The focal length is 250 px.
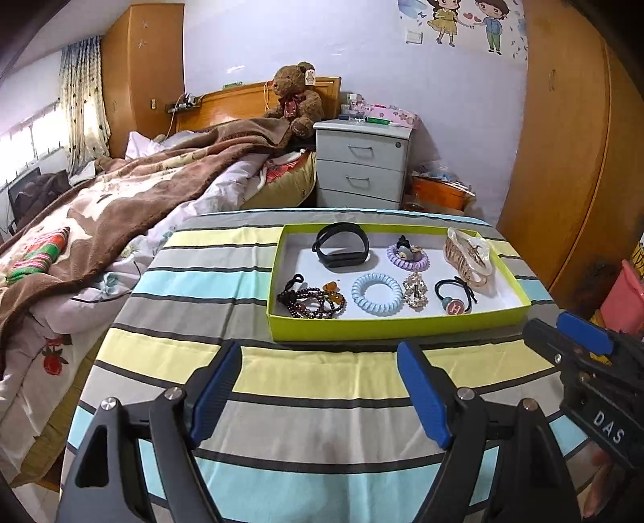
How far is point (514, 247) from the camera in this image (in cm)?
89.6

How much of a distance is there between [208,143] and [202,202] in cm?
74.8

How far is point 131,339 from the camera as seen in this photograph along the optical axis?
7.85 inches

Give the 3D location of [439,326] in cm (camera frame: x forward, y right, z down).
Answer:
(20.1, 10.9, 4.5)

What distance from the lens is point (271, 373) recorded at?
0.613ft

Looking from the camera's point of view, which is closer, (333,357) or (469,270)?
(333,357)

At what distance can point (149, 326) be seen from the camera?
21.5 cm

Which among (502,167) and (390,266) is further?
(502,167)

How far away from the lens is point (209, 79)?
4.455ft

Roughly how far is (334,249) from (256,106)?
60.72 inches

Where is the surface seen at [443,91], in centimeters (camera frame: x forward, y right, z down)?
(91.6, 67.1, -99.4)

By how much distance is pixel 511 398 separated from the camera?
0.502 feet

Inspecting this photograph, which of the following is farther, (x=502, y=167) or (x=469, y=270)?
(x=502, y=167)

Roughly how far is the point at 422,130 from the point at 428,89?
0.26 metres

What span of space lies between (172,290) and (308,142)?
102.3cm

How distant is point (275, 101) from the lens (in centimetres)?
125.6

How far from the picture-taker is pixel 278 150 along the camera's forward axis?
96.8 cm
